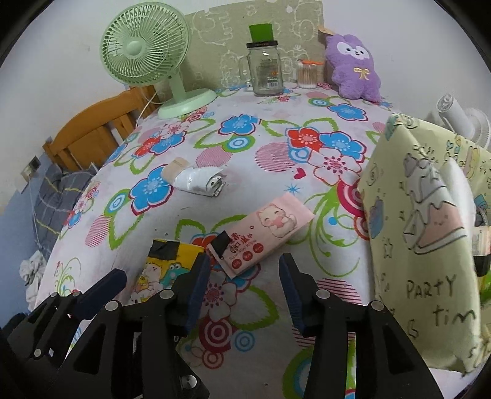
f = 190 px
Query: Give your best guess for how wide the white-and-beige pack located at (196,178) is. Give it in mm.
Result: 29 mm
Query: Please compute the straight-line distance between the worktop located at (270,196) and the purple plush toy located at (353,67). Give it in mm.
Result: 404 mm
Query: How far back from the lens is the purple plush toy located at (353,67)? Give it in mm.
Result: 291 mm
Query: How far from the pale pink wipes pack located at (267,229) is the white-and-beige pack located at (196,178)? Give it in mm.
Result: 97 mm
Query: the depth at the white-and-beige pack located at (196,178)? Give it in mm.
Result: 201 mm
